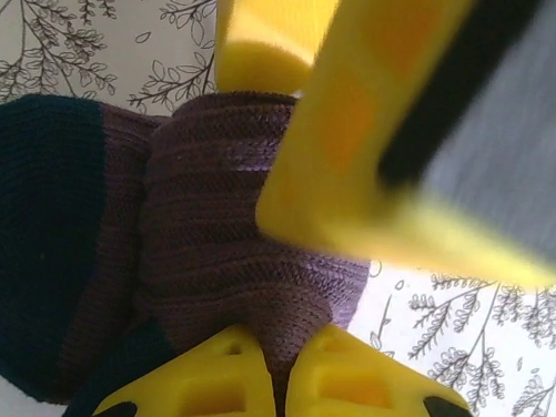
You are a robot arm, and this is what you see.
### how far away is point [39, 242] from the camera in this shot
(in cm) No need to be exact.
Point [39, 242] sits about 10 centimeters away.

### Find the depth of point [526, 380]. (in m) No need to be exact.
It's about 0.17 meters away.

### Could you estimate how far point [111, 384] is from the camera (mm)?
I'd estimate 90 millimeters.

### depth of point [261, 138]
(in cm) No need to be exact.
Somewhere near 9 centimeters.

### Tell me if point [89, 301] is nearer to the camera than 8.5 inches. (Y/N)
Y

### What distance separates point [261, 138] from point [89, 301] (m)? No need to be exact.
Close to 0.06 meters.

